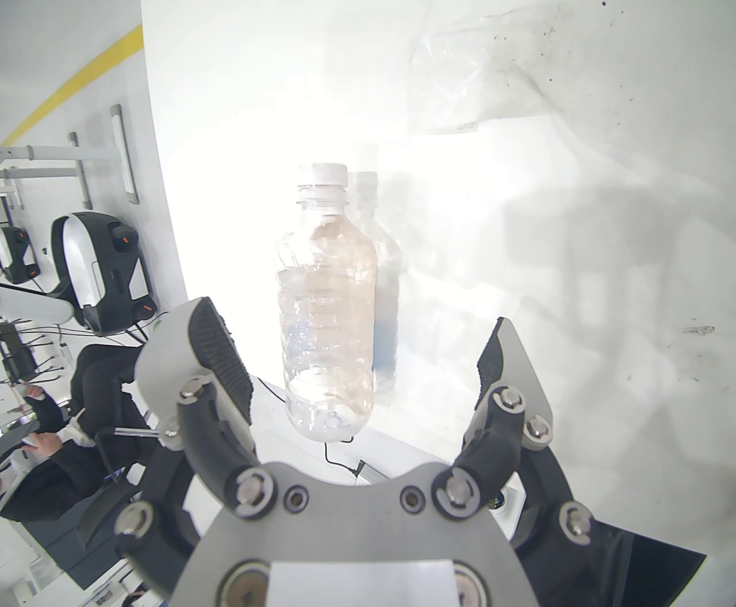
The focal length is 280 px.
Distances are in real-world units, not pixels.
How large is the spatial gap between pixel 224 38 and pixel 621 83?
0.26 metres

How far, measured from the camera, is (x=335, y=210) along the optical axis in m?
0.16

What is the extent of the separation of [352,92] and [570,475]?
0.28 meters

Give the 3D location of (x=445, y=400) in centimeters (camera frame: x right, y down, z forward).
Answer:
(6.4, 7.0, 20.1)

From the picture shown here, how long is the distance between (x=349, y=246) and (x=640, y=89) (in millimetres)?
151

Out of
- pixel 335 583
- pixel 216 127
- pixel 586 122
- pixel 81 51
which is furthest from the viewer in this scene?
pixel 81 51

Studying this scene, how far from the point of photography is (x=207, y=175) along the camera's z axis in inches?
9.76

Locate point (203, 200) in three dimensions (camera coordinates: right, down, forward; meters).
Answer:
(-0.151, -0.101, 0.262)

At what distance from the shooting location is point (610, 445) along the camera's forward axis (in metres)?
0.15

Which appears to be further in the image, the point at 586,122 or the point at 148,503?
the point at 586,122

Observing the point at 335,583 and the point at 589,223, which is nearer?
the point at 335,583

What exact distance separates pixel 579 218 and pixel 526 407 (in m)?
0.10

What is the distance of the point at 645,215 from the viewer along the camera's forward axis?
4.57 inches

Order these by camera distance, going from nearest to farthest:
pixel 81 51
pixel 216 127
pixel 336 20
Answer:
pixel 336 20 → pixel 216 127 → pixel 81 51

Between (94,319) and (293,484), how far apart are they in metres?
1.93

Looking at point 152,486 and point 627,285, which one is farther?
point 627,285

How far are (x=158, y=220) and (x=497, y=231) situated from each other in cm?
167.3

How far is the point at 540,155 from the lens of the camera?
0.424ft

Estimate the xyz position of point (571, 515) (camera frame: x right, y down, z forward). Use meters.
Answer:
(0.054, 0.053, 0.064)

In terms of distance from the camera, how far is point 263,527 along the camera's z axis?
0.181ft

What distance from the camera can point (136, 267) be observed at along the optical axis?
1.51m

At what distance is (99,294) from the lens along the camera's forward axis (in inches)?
54.02

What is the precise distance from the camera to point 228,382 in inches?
3.84
